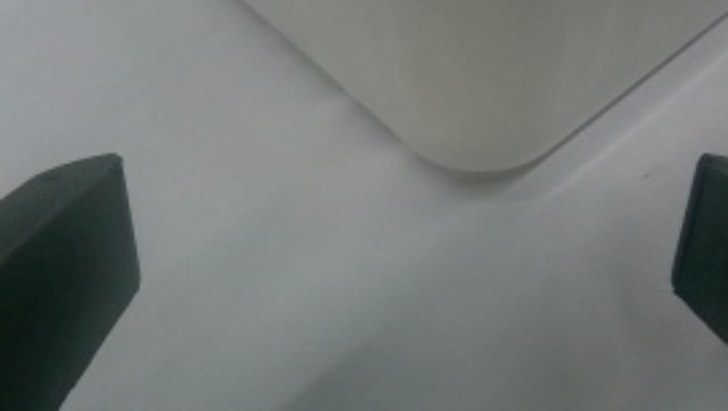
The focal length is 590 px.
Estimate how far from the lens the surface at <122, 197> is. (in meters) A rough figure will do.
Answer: 0.09 m
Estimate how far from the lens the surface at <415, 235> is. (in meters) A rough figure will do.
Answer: 0.14 m
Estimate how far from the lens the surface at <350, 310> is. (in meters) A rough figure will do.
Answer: 0.13 m
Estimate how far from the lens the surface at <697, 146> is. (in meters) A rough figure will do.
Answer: 0.14 m
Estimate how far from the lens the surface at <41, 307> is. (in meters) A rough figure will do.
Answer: 0.07 m
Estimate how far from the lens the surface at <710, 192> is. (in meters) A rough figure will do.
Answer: 0.08 m
